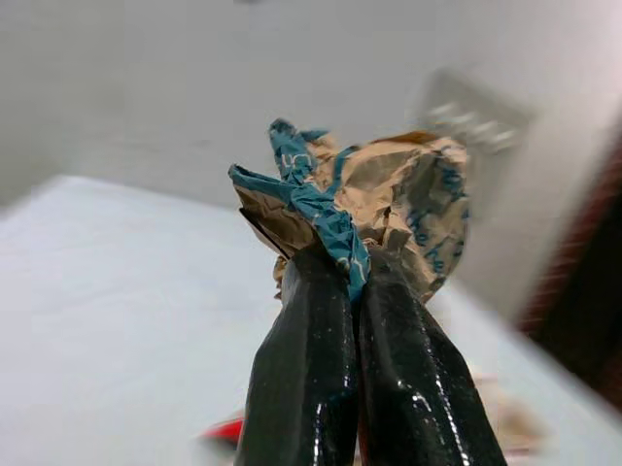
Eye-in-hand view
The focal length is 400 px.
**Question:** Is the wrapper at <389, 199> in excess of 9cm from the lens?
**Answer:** yes

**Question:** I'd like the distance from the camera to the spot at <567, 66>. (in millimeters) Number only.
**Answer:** 985

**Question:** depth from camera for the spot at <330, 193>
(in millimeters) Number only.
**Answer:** 121

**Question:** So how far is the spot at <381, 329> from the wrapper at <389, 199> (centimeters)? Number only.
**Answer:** 7.0

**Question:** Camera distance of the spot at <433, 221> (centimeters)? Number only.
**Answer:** 13.8

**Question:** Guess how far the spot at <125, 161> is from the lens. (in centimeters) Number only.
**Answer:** 83.0

